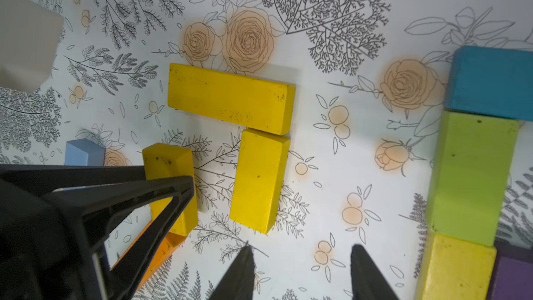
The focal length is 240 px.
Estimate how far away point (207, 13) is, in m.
0.175
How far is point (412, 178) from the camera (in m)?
0.143
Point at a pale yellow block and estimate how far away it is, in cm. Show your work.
Location: (262, 147)
Opposite edges: (249, 227), (266, 132)
Size in pixels = √((266 − 249)² + (227 − 132)²) = 97 px
True size ≈ 6.1 cm
Distance from the camera = focal length × true size ÷ size in pixels = 240 × 6.1 ÷ 97 = 15.1 cm
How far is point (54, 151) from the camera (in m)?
0.245
